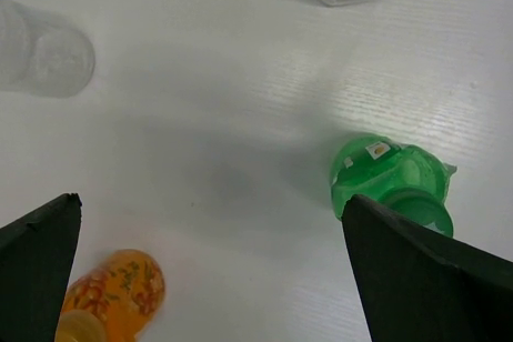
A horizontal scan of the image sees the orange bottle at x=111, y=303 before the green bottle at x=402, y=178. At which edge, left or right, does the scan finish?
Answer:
right
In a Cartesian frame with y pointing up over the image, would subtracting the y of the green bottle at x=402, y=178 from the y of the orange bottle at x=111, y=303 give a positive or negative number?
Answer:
negative
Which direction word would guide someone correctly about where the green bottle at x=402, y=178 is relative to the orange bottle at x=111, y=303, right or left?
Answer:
right
